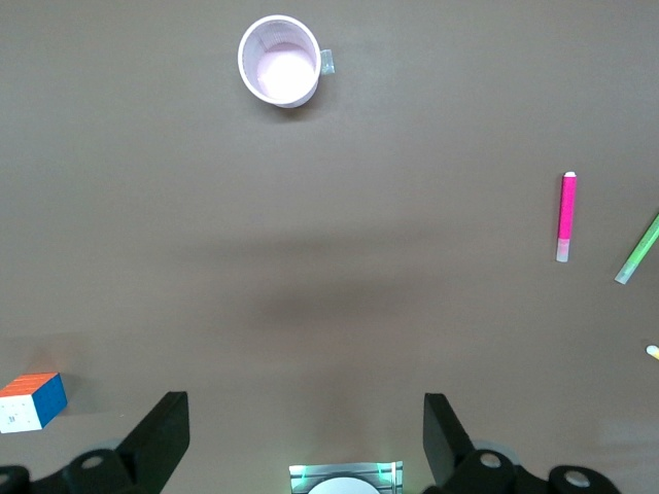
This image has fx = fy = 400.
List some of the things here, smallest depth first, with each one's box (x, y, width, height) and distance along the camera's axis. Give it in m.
1. pink marker: [556, 172, 21, 90], 0.562 m
2. rubik's cube: [0, 373, 67, 60], 0.565 m

